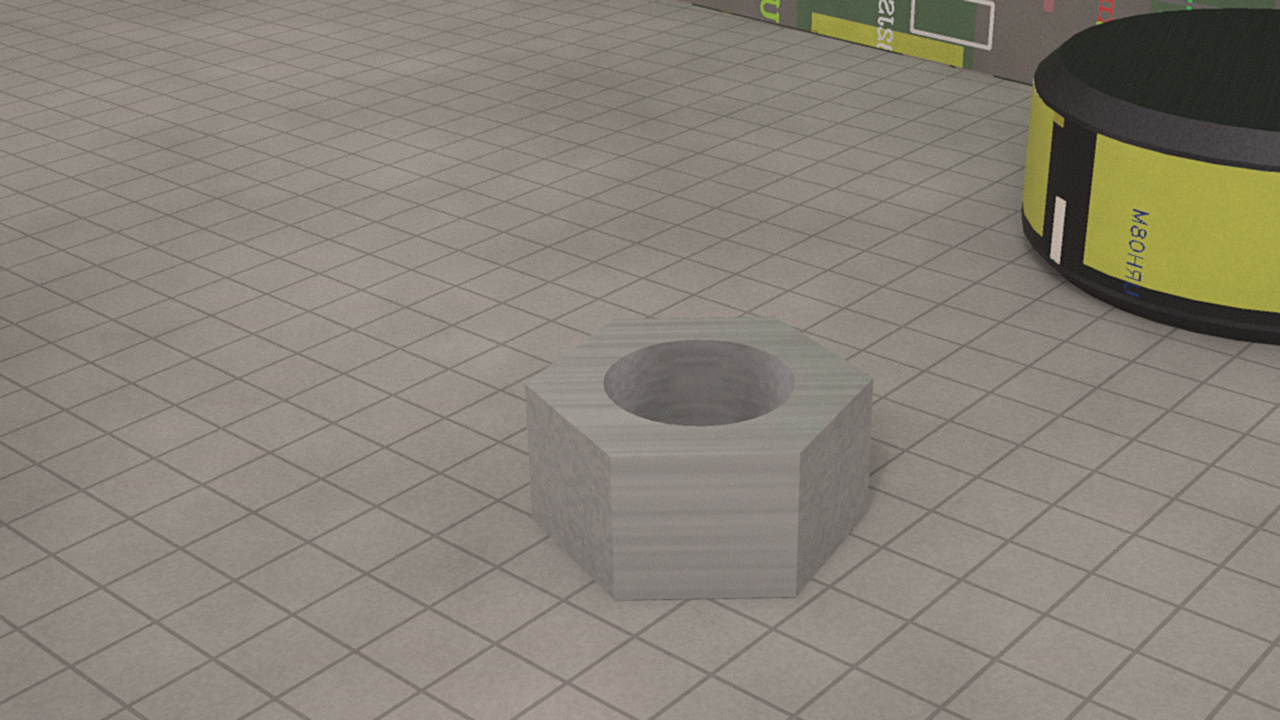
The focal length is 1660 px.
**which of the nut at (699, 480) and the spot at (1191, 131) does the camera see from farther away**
The spot at (1191, 131).

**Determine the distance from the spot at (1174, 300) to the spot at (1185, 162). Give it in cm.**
About 2.3 cm.

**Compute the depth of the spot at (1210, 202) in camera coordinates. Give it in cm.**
About 25.5 cm.

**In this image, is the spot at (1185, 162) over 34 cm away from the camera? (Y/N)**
N.

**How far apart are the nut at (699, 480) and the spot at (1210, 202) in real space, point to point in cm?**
About 10.7 cm.

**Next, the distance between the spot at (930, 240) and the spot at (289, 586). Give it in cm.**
About 14.8 cm.

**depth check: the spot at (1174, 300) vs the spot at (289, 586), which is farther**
The spot at (1174, 300).

